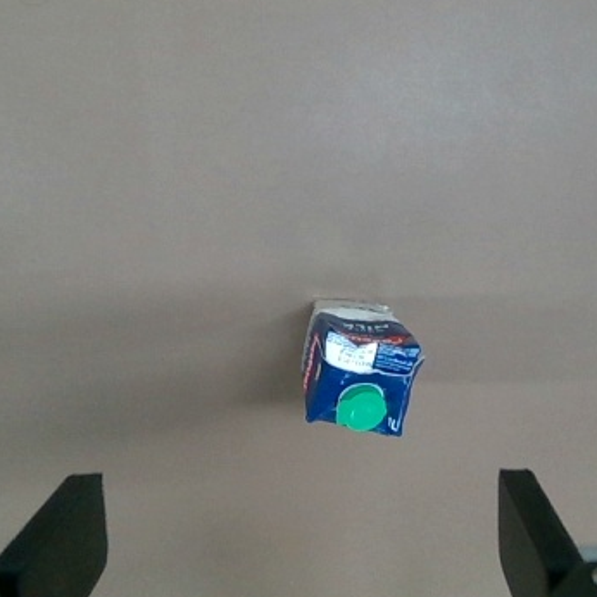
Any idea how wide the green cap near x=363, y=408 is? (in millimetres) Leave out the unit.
32

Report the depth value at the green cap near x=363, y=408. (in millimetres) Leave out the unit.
446

